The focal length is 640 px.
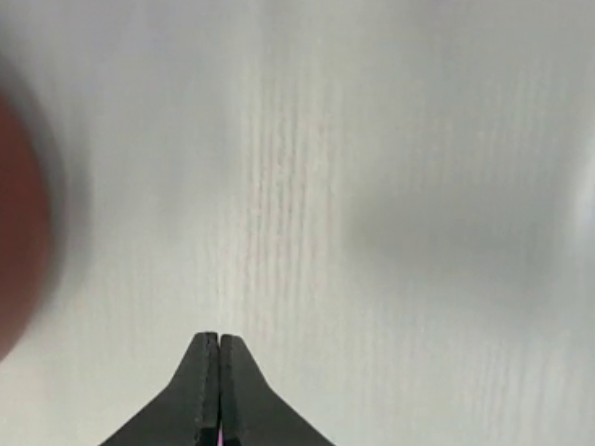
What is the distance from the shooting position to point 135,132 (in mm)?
201

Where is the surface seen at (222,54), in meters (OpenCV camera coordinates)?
(-0.022, -0.049, 0.186)

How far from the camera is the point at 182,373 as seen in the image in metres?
0.113

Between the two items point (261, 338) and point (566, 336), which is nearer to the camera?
point (566, 336)

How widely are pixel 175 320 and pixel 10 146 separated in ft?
0.255

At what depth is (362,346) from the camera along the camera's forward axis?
7.66 inches

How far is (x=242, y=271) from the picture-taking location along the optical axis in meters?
0.201

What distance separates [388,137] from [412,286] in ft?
0.141

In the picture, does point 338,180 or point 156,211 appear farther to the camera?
point 156,211

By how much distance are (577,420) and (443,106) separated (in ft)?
0.308

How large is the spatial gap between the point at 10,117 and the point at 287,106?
91mm

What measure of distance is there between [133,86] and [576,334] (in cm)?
14.6

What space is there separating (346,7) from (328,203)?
0.174ft

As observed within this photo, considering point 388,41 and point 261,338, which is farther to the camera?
point 261,338

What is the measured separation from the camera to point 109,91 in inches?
7.89

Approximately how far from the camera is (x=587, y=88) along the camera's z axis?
6.34 inches

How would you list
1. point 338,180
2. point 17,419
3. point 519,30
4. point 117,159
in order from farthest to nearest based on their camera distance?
1. point 17,419
2. point 117,159
3. point 338,180
4. point 519,30

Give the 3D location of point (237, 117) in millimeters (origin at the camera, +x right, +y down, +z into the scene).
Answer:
(-18, -31, 189)

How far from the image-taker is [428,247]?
7.14 inches

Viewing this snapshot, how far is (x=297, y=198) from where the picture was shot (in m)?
0.190

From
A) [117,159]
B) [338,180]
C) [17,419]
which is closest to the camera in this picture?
[338,180]

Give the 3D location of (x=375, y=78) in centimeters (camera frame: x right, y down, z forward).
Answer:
(2.0, -3.8, 17.5)

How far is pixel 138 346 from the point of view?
22.1cm
